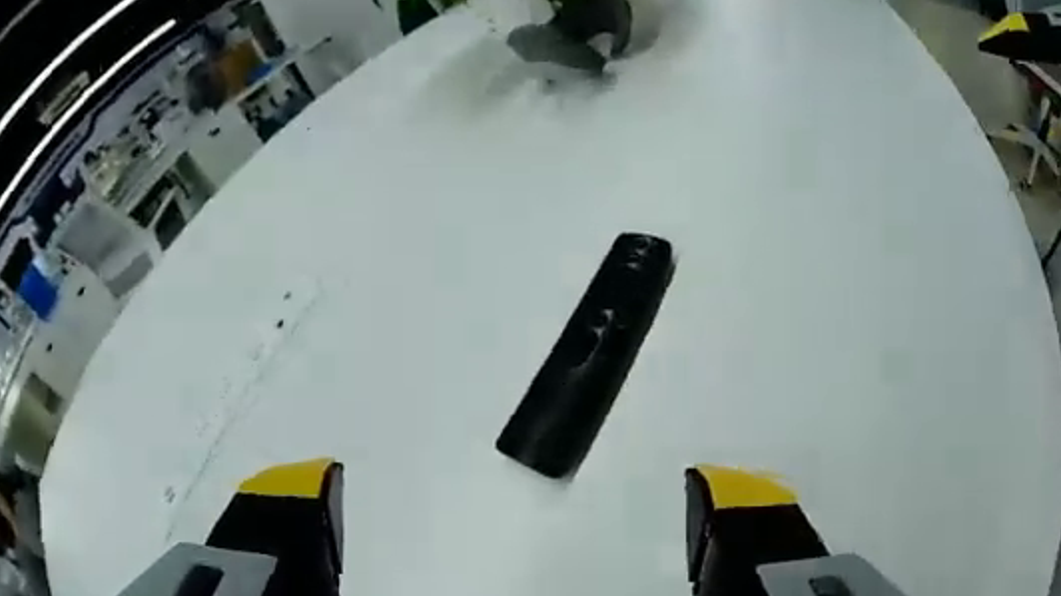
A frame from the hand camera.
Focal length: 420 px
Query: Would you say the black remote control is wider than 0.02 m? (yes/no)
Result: Yes.
